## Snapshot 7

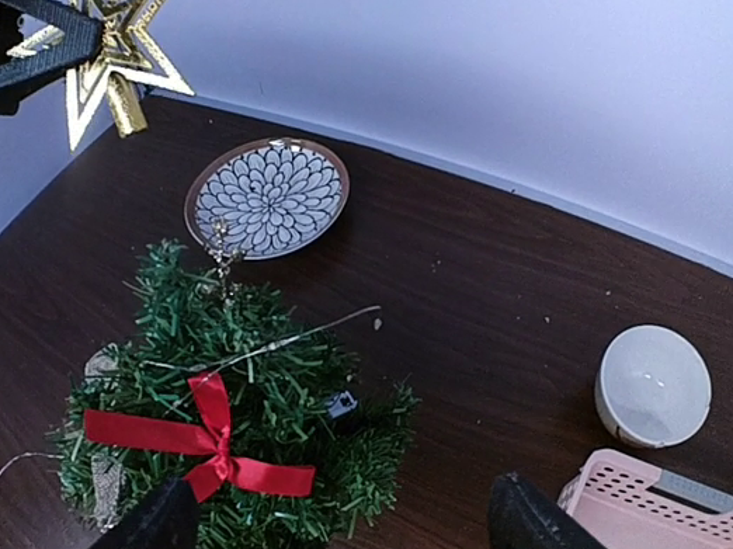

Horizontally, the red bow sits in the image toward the left.
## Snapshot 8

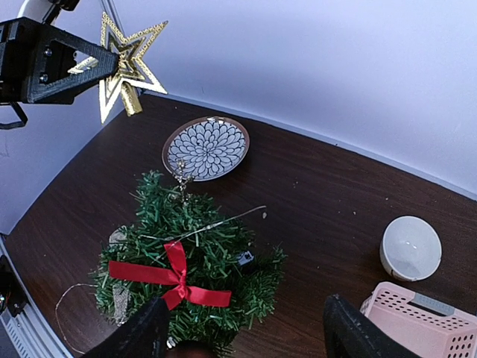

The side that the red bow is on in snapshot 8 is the left.
